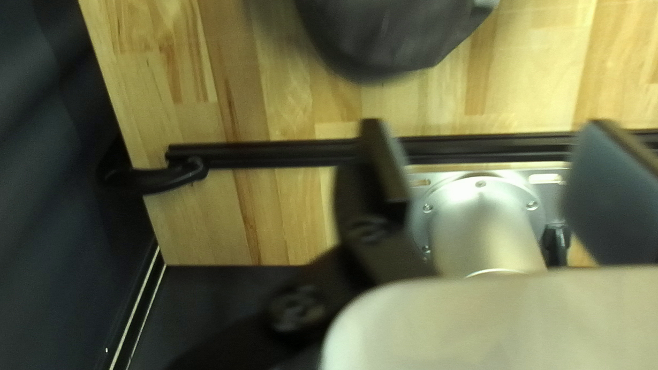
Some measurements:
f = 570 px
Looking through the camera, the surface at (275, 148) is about 55.7cm away.
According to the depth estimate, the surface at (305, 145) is 55.5cm from the camera.
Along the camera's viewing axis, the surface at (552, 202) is 58.4cm out.
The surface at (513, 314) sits 7.6cm from the camera.
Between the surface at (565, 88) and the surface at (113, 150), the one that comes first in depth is the surface at (565, 88).
